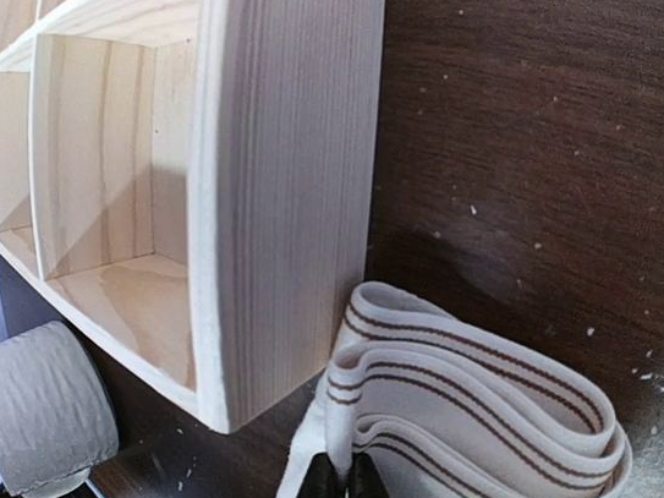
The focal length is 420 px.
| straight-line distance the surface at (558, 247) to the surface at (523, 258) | 0.3 inches |
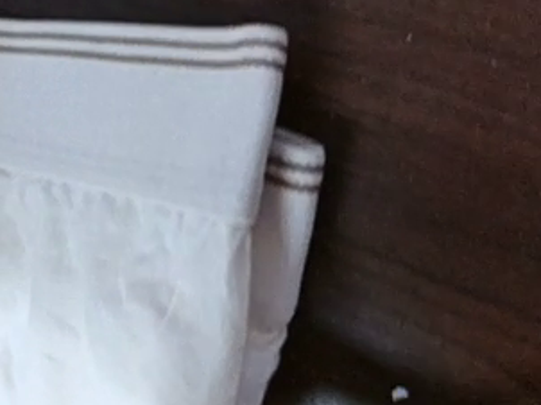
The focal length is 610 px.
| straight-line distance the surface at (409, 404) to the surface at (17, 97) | 4.1 inches |
